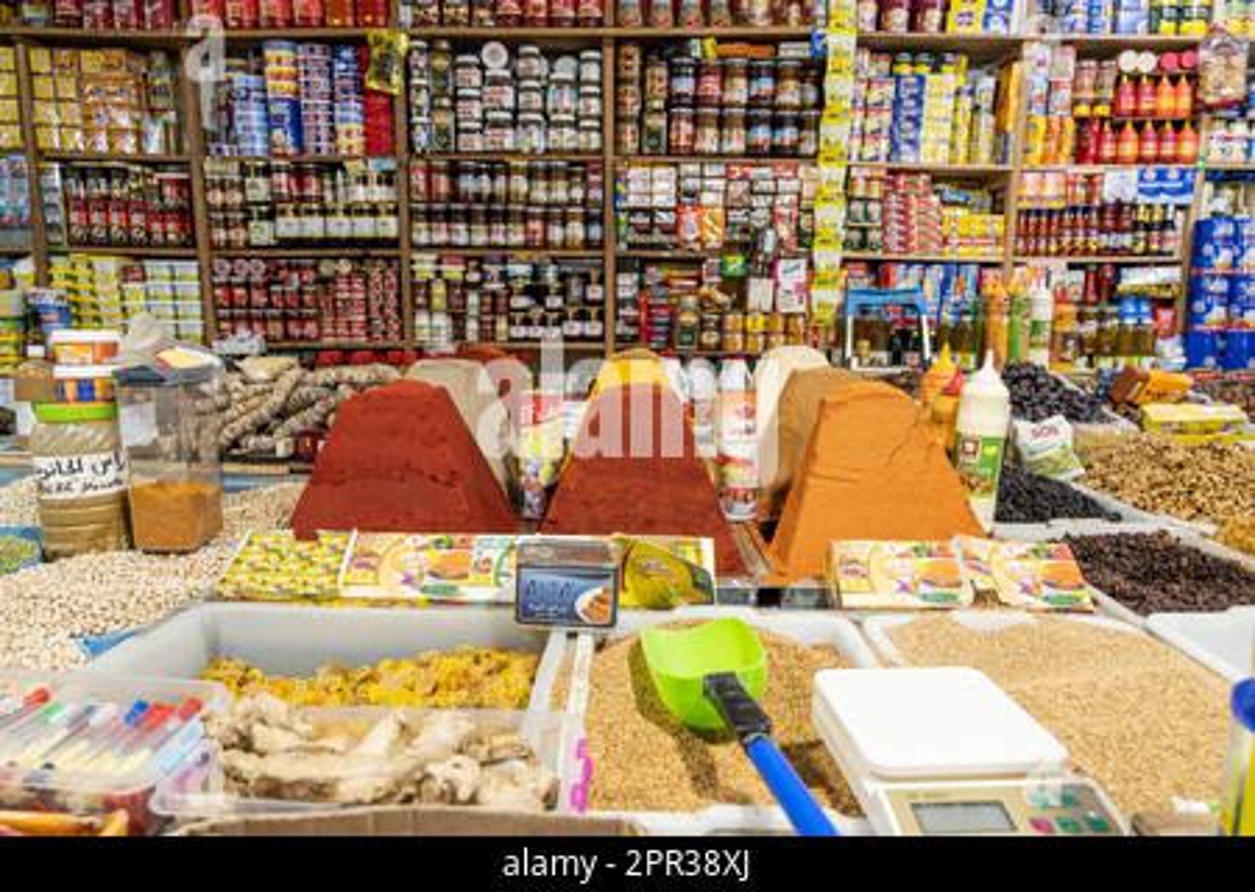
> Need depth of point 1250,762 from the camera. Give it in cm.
Roughly 67.5 centimeters.
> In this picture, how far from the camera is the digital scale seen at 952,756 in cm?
Roughly 83.8 centimeters from the viewpoint.
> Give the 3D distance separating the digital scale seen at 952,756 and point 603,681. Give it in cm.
Roughly 39.7 centimeters.
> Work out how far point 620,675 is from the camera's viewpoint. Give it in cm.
115.0 centimeters.
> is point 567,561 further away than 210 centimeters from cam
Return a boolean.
False
